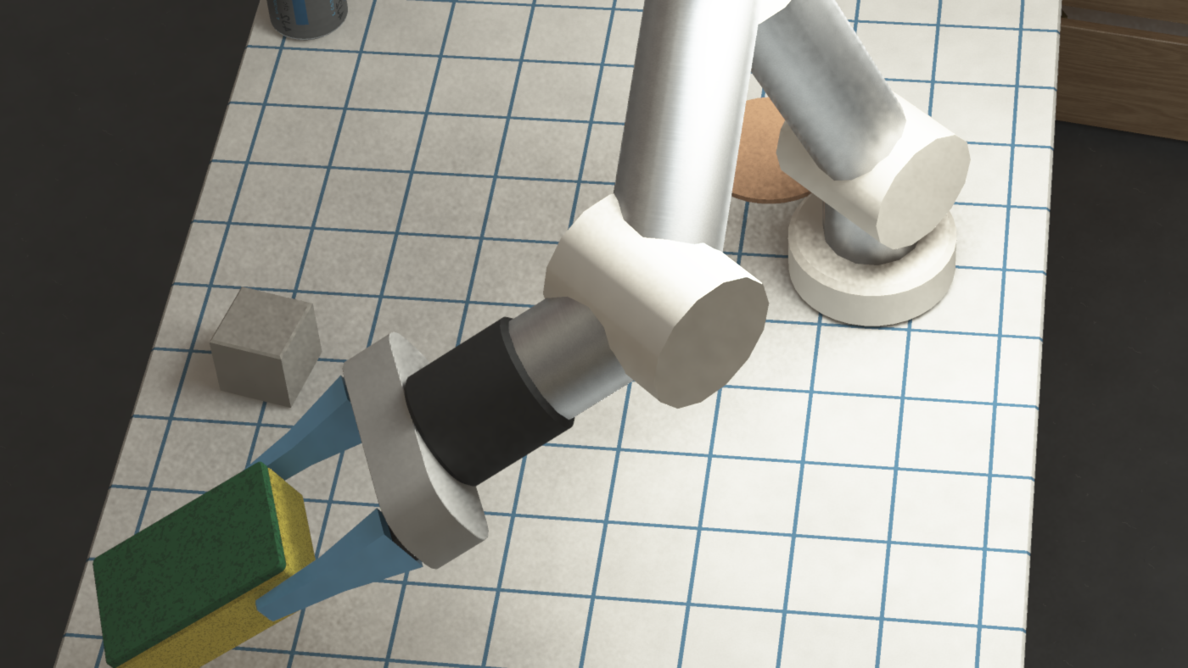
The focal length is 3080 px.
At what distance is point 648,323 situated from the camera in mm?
1519

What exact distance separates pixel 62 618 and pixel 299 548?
1130mm

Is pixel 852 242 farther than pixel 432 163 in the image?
No

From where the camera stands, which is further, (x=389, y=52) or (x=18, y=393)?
(x=18, y=393)

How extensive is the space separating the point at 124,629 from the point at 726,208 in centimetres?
38.5

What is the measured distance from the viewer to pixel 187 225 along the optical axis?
117.94 inches

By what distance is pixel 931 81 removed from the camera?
2.01m

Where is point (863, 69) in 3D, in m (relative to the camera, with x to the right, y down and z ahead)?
(0.151, -0.148, 1.723)

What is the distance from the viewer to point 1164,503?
269.7 centimetres

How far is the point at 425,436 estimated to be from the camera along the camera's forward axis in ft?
5.13

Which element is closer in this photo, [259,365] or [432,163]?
[259,365]

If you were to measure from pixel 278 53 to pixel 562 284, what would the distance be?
0.57 metres

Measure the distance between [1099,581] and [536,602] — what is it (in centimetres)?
101.3

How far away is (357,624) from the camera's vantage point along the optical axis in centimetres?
174.6

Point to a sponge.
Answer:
(201, 573)

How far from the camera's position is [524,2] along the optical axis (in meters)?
2.09

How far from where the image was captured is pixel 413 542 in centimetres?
154.9

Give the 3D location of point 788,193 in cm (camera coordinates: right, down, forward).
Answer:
(12.3, -8.9, 194.6)
